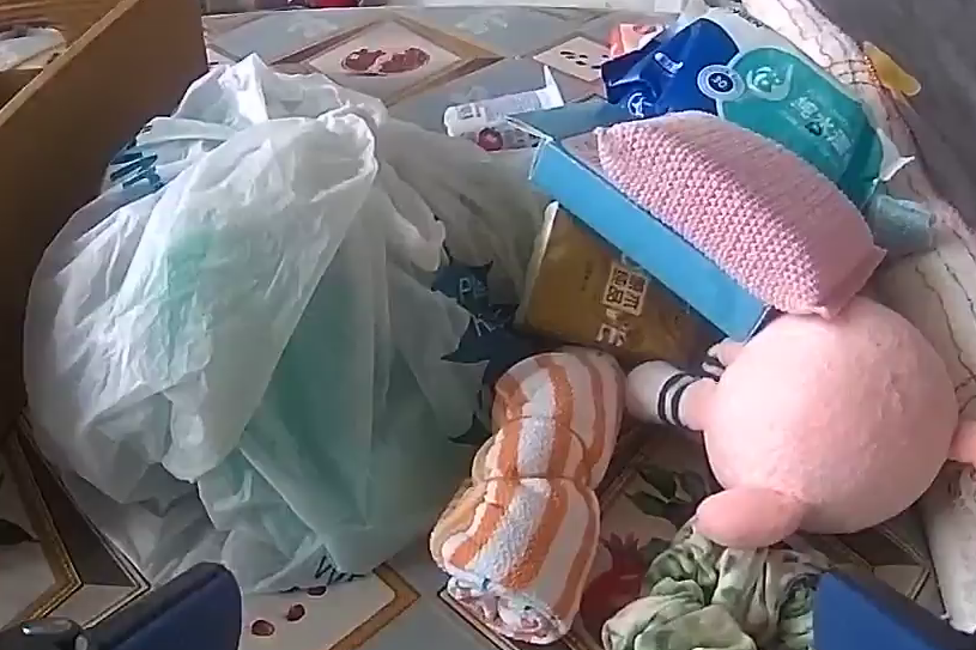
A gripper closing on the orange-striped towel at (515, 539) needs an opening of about 4.3 centimetres.
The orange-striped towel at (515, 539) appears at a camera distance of 26.7 centimetres.
